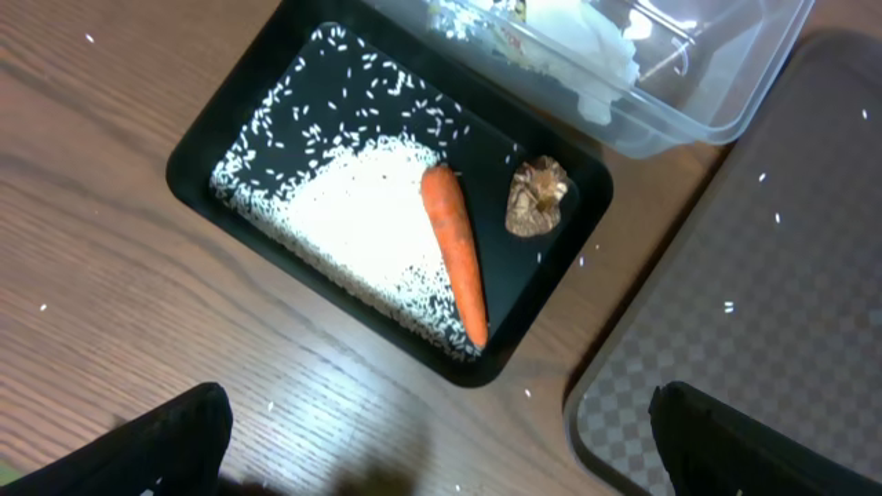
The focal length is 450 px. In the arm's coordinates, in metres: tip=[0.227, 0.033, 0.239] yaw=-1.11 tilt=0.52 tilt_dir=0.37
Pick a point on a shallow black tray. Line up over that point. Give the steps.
Shallow black tray: pixel (521, 280)
Going straight down, the gripper lands at: (424, 312)
Error right in the picture ≈ 0.074 m
Error up in the picture ≈ 0.026 m
Picture right, in the arm's axes = (cos(yaw), sin(yaw)) = (cos(-1.11), sin(-1.11)) = (0.445, -0.896)
Picture up, in the arm's axes = (-sin(yaw), cos(yaw)) = (0.896, 0.445)
Move = error right × picture right + error up × picture up = 0.074 × (0.445, -0.896) + 0.026 × (0.896, 0.445) = (0.056, -0.055) m
New position = tip + move = (0.227, 0.033) + (0.056, -0.055) = (0.283, -0.022) m
Distance to move = √(0.056² + (-0.055)²) = 0.078 m
Lined up before the move (within 0.02 m)? 0.078 ≥ 0.02, so no
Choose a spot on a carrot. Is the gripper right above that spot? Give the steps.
Carrot: pixel (438, 188)
Going straight down, the gripper lands at: (424, 312)
Error right in the picture ≈ 0.009 m
Error up in the picture ≈ 0.092 m
Picture right, in the arm's axes = (cos(yaw), sin(yaw)) = (cos(-1.11), sin(-1.11)) = (0.445, -0.896)
Picture up, in the arm's axes = (-sin(yaw), cos(yaw)) = (0.896, 0.445)
Move = error right × picture right + error up × picture up = 0.009 × (0.445, -0.896) + 0.092 × (0.896, 0.445) = (0.086, 0.033) m
New position = tip + move = (0.227, 0.033) + (0.086, 0.033) = (0.313, 0.066) m
Distance to move = √(0.086² + 0.033²) = 0.092 m
Lined up (within 0.02 m)? 0.092 ≥ 0.02, so no
